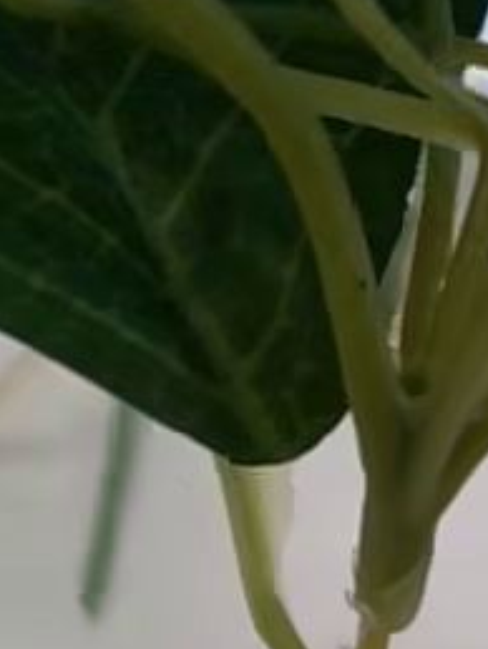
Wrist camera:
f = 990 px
Q: From this vantage point, how far off is the spot at column 91, row 519? Reply in plain English.
A: Its depth is about 316 mm.
Q: i need the depth for the spot at column 91, row 441
Reply in plain English.
A: Maybe 322 mm.
Q: Find the depth of the spot at column 101, row 509. Reply in plain English.
A: 315 mm or so.
Q: Find the depth of the spot at column 285, row 597. Reply in plain English.
A: 292 mm or so.
Q: Tell me the distance between the camera and the spot at column 41, row 516. Reply in plain English.
A: About 321 mm from the camera.
